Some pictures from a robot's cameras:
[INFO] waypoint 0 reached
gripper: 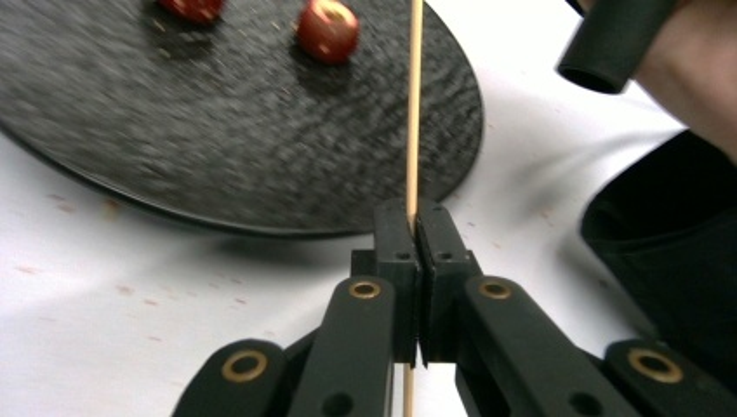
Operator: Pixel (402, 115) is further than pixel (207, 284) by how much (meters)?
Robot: 0.062 metres.
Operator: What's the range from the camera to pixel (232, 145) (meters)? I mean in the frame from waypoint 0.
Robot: 0.130 metres.
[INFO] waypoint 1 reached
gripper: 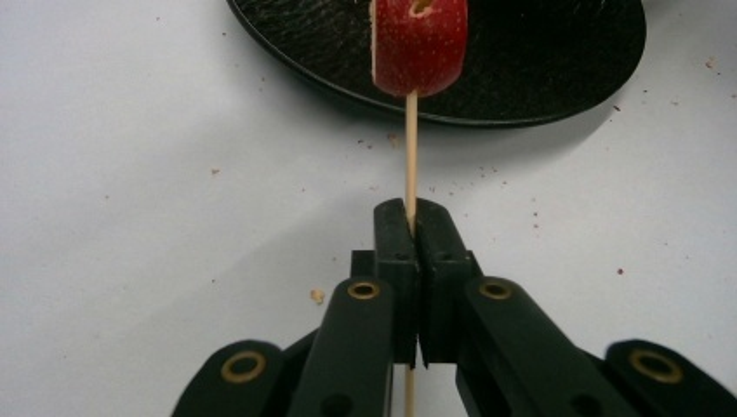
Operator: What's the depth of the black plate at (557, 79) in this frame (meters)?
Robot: 0.164 metres.
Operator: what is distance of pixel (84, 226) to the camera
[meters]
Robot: 0.127 metres.
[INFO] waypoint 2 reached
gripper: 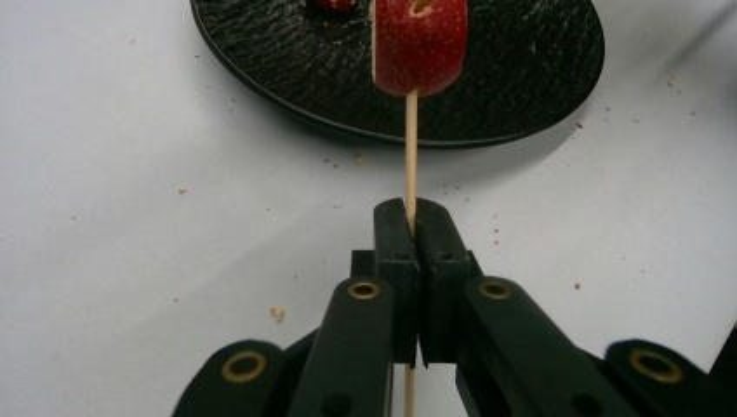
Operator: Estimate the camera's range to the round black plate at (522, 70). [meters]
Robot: 0.185 metres.
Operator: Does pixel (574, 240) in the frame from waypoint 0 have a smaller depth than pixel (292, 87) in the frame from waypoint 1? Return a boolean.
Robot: False
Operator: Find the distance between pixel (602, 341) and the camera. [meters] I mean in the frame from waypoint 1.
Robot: 0.128 metres.
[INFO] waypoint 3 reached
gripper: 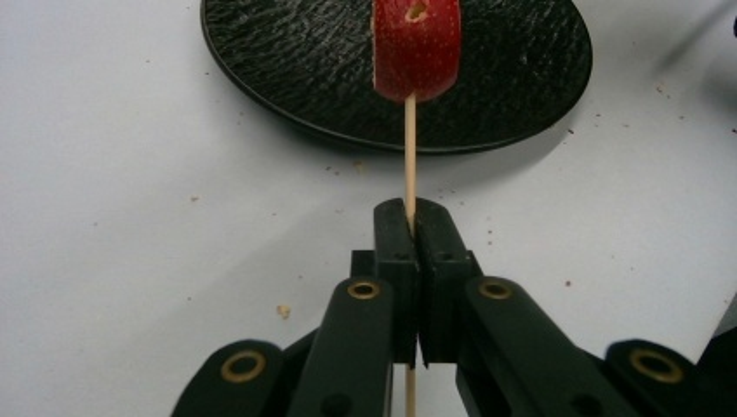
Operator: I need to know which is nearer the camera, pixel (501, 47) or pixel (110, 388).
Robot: Pixel (110, 388).
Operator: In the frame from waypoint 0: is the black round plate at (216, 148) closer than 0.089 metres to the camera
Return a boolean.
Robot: False
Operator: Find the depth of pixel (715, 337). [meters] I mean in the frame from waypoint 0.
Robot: 0.151 metres.
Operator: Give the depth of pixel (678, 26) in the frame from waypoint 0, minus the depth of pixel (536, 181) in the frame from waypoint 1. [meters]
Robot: -0.034 metres.
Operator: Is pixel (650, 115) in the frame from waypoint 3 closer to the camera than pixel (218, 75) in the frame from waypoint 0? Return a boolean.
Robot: False
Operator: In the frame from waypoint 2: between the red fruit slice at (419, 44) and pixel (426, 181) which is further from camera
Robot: Pixel (426, 181).
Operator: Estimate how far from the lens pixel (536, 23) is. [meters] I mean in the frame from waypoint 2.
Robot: 0.205 metres.
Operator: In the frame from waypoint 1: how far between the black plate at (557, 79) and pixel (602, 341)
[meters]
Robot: 0.109 metres.
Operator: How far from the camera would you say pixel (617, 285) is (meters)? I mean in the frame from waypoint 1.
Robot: 0.138 metres.
